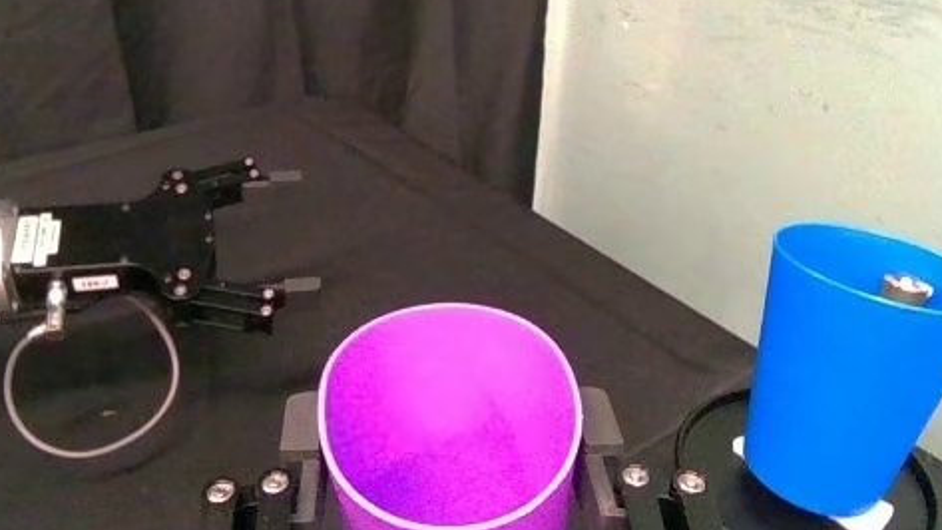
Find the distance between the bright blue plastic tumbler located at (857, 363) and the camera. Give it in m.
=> I'd say 0.229 metres.
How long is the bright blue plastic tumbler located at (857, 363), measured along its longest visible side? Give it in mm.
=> I'd put the bright blue plastic tumbler located at (857, 363) at 95 millimetres.
